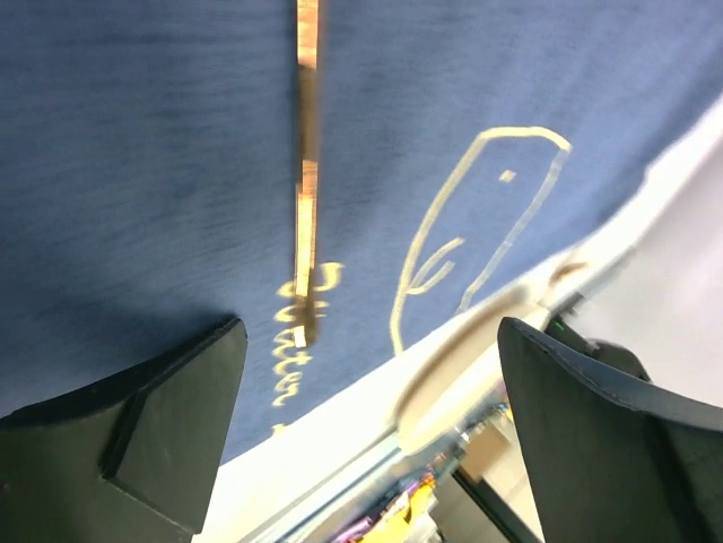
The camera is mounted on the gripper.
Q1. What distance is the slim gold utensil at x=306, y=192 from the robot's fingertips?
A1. Approx. 0.051 m

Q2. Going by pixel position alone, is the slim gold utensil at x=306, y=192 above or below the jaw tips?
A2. Above

